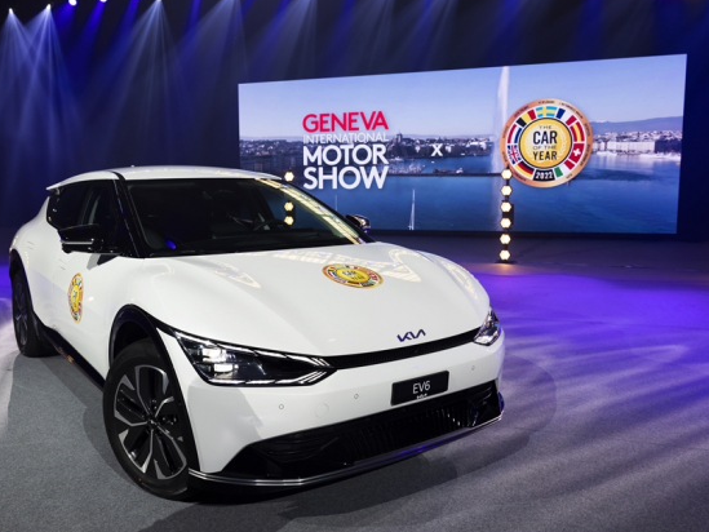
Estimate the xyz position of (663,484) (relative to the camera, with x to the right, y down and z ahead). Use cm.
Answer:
(121, 86, 261)

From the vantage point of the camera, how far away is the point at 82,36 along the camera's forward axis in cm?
1496

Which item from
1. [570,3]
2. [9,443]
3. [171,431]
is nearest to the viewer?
[171,431]

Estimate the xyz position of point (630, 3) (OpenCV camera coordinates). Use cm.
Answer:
(482, -459, 1170)

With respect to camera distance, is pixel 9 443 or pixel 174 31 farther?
pixel 174 31

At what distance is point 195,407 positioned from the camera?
213 cm

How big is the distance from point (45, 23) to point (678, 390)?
15.6 m

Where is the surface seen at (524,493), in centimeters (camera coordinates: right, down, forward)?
(65, 87, 254)

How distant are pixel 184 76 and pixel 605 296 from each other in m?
11.0

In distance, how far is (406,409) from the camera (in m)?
2.25

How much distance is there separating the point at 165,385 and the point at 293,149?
11678mm

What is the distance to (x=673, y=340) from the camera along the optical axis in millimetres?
4850

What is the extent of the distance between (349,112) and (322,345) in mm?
11483

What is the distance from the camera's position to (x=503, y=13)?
12.3 m

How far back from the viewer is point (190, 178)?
3371mm

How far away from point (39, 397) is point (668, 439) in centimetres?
325

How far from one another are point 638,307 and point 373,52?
8.70 metres

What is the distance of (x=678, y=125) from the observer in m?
11.7

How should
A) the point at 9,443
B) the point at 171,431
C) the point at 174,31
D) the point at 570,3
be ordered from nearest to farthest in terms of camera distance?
the point at 171,431 < the point at 9,443 < the point at 570,3 < the point at 174,31

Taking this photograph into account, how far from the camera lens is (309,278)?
8.42ft

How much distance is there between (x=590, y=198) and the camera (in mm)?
12229

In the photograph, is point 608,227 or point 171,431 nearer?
point 171,431

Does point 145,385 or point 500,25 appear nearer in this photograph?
point 145,385
